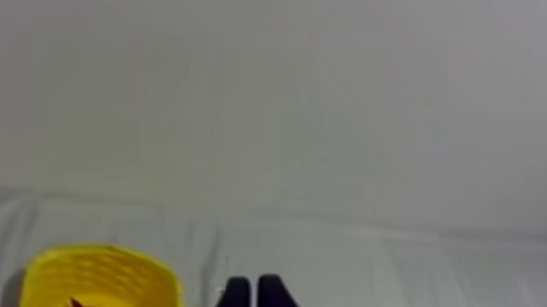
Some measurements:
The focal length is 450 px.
How far back from the lens is the spot at pixel (x=430, y=259)? No need to be exact.
Roughly 82 centimetres.
How far back from the lens is the spot at pixel (x=217, y=155)? No need to be exact.
Roughly 69 centimetres.
How far back from the lens is the spot at pixel (x=388, y=61)? No need to be exact.
Roughly 61 centimetres.
How far back from the lens is the spot at pixel (x=376, y=35)? No need to be exact.
Roughly 58 centimetres.
How far back from the lens is the spot at pixel (x=167, y=161)? No need to be exact.
Roughly 68 centimetres.
How far back from the lens is the spot at pixel (x=113, y=137)? No need to be exact.
Roughly 64 centimetres.
If you measured straight from the spot at pixel (x=167, y=161) to the spot at pixel (x=400, y=111) with a ruler, what would you get? No need to be exact.
Around 36 centimetres, point to point.
Guess how far the spot at pixel (x=400, y=111) is from the lens. No need to be exact.
Close to 67 centimetres.
